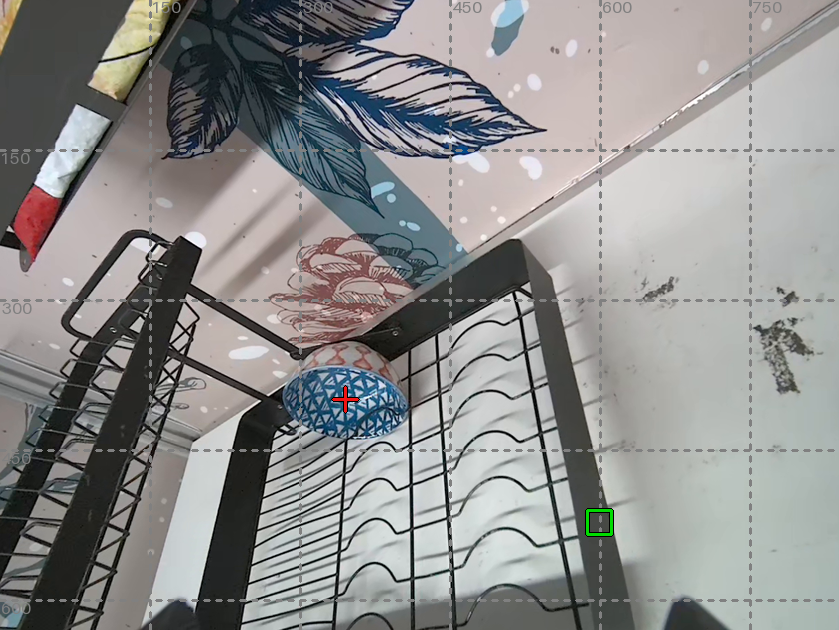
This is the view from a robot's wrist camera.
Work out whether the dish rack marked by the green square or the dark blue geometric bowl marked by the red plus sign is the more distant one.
the dark blue geometric bowl
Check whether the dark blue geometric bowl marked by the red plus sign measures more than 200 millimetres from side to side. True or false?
false
